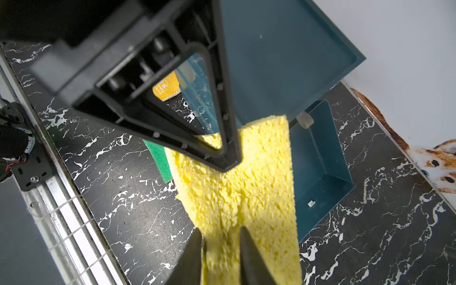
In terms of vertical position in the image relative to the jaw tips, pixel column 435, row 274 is further down.
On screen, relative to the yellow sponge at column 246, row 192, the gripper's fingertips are lower.
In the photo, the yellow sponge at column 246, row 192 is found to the right of the gripper.
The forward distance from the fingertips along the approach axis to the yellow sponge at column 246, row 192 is 0.015 meters.
